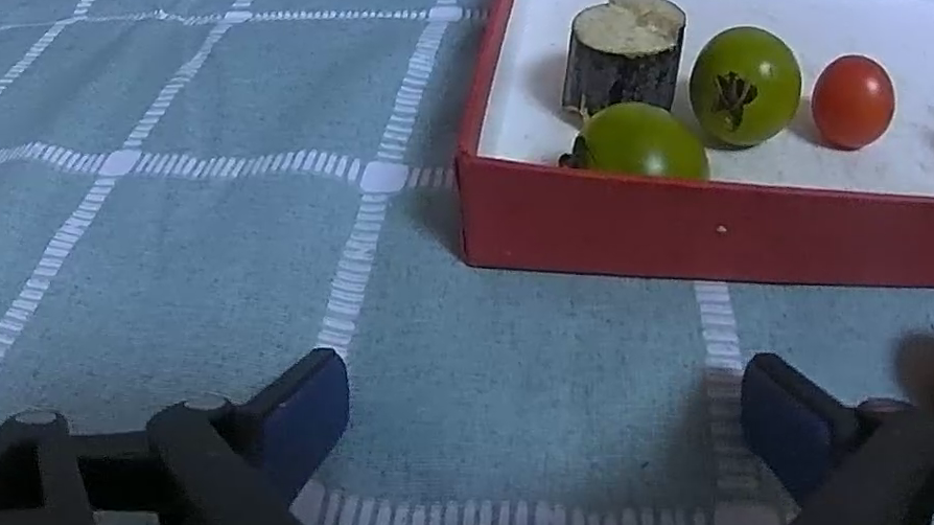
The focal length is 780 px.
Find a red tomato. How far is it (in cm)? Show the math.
Location: (855, 90)
Edge pixels: (853, 55), (853, 149)
Apparent span = 149 - 55 = 94 px
Actual span ≈ 2.8 cm
Distance from the camera = focal length * actual span / apparent span = 780 * 2.8 / 94 = 23.2 cm
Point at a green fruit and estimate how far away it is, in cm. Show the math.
Location: (744, 81)
Edge pixels: (745, 26), (745, 146)
Apparent span = 146 - 26 = 120 px
Actual span ≈ 3.5 cm
Distance from the camera = focal length * actual span / apparent span = 780 * 3.5 / 120 = 22.8 cm
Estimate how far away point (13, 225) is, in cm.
19.7
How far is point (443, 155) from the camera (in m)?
0.23
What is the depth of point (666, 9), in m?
0.23
